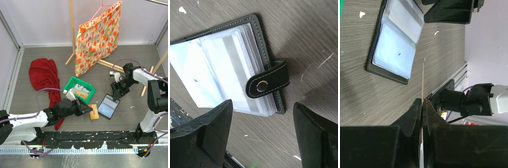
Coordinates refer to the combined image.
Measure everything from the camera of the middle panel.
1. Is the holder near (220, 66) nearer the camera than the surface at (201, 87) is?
yep
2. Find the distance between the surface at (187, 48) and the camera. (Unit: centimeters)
approximately 17.8 centimeters
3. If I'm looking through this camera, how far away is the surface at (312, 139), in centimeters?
approximately 8.5 centimeters
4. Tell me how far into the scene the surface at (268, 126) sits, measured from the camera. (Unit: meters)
approximately 0.196 meters
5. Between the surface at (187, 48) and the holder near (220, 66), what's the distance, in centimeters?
approximately 4.9 centimeters
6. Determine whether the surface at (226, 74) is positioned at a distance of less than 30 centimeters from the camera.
yep
